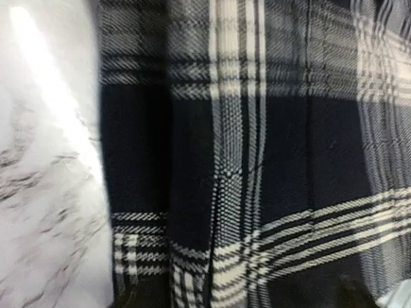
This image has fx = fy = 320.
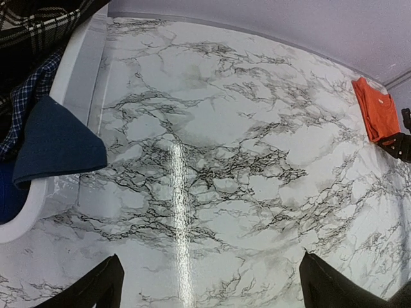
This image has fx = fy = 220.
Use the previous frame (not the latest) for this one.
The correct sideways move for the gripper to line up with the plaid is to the right.
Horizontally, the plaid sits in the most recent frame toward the left.
